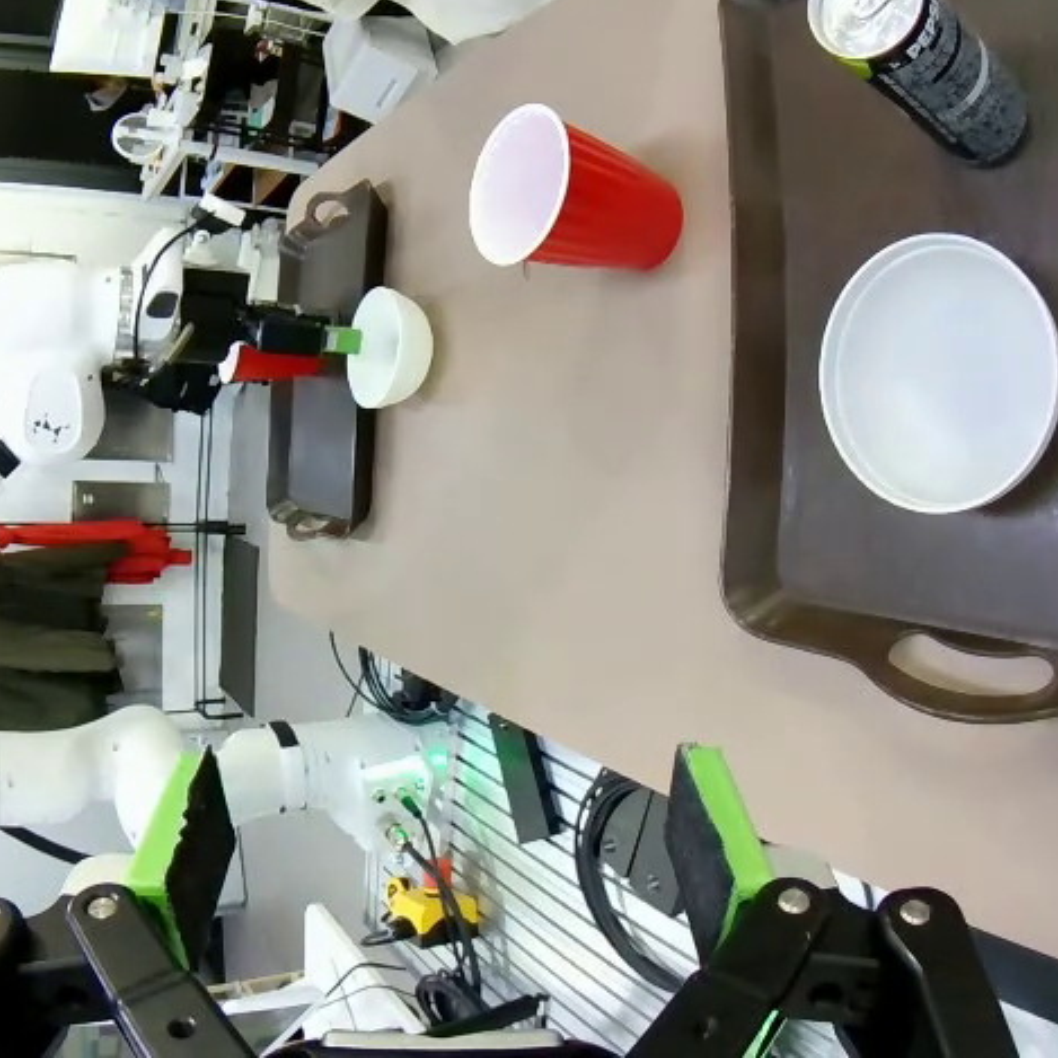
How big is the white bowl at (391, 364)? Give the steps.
Physical size ≈ 10.3 cm
Edges: (390, 289), (390, 404)
Apparent size = 404 - 289 = 115 px
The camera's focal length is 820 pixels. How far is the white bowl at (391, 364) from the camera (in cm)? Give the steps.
Distance from the camera = focal length × physical size / apparent size = 820 × 10.3 / 115 = 73.4 cm
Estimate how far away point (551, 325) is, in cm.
58.8
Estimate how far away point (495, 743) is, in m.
0.878
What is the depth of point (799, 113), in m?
0.381
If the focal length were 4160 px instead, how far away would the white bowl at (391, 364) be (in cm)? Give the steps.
Distance from the camera = focal length × physical size / apparent size = 4160 × 10.3 / 115 = 372.6 cm
